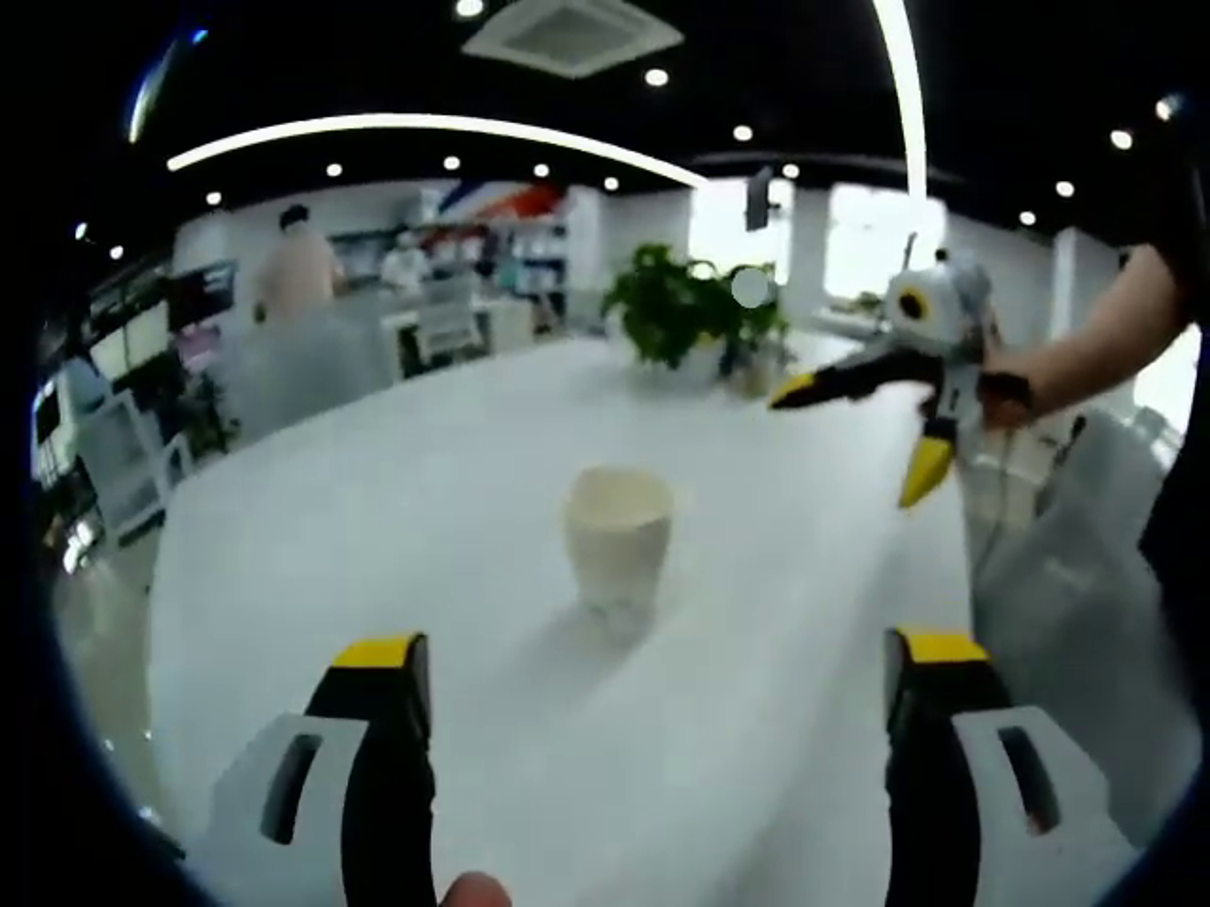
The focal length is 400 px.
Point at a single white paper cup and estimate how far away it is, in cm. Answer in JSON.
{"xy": [617, 539], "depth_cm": 23.6}
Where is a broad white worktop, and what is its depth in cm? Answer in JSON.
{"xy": [379, 548], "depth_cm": 35.3}
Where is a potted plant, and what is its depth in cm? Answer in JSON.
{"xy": [677, 312], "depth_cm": 72.6}
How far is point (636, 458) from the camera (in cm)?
55.3
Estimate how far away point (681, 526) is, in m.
0.42
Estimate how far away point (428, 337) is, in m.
2.38
